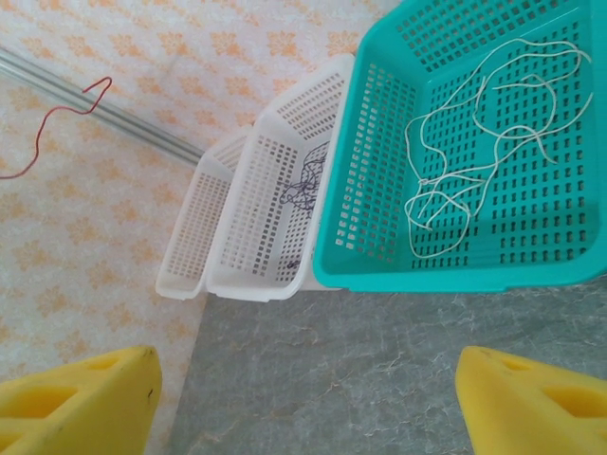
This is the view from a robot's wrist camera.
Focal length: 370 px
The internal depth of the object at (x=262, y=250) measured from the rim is 101 millimetres.
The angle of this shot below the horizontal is 33°.
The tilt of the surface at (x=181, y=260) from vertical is 9°.
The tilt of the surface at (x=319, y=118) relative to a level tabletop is 74°.
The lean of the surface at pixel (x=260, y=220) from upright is 13°.
